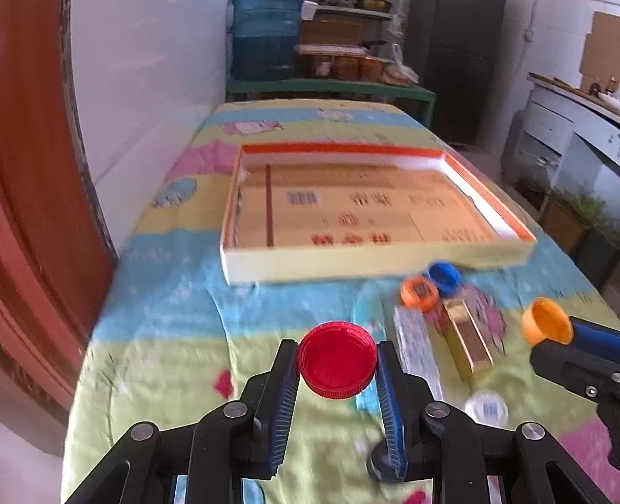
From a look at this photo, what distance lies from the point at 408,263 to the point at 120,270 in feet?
0.84

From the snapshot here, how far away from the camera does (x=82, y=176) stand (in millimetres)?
200

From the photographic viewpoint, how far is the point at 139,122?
304 millimetres

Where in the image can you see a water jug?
(263, 34)

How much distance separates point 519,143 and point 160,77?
5.479 feet

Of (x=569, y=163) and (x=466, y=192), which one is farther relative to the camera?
(x=569, y=163)

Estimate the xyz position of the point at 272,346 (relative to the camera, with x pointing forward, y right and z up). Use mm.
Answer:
(203, -25, -63)

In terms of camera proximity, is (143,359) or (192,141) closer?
(143,359)

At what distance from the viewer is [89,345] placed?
191 millimetres

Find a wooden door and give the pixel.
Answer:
(12, 173)

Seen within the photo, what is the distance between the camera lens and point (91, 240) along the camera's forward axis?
0.714ft

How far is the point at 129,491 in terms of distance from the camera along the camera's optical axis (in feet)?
0.15

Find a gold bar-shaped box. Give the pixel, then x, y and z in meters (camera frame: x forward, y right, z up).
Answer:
[468,337], at (0.192, 0.108, -0.058)

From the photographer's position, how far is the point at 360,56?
1.06 m

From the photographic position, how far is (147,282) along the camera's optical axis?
24.2 cm

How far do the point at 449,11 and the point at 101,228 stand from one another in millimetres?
2311

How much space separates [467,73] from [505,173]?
90.2 cm

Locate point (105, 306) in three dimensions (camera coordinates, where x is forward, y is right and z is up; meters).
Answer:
(0.220, -0.171, -0.042)

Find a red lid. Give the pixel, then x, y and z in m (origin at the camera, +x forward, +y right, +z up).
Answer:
(337, 360), at (0.118, 0.010, -0.042)

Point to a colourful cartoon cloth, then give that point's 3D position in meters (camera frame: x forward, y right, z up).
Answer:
[181, 352], at (0.194, -0.088, -0.066)

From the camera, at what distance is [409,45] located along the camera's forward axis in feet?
6.17

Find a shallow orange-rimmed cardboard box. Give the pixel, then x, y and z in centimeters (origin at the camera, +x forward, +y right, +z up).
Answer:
(376, 203), at (34.1, 7.2, 5.3)

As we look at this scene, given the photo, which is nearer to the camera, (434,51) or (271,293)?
(271,293)
